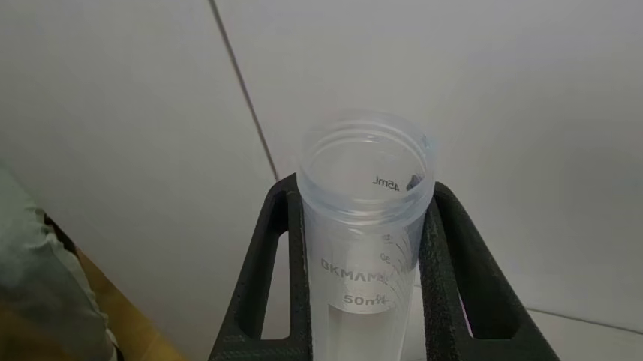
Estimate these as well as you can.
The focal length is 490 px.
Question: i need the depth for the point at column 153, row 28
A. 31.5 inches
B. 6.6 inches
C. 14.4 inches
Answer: C

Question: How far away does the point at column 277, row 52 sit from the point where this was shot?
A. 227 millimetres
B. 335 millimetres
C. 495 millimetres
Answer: B

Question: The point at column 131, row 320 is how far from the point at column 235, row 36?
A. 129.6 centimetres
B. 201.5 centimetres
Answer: A

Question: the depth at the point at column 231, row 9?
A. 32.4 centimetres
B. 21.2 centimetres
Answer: A

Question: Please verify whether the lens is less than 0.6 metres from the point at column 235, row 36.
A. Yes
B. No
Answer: A

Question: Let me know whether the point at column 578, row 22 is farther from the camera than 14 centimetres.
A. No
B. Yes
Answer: B

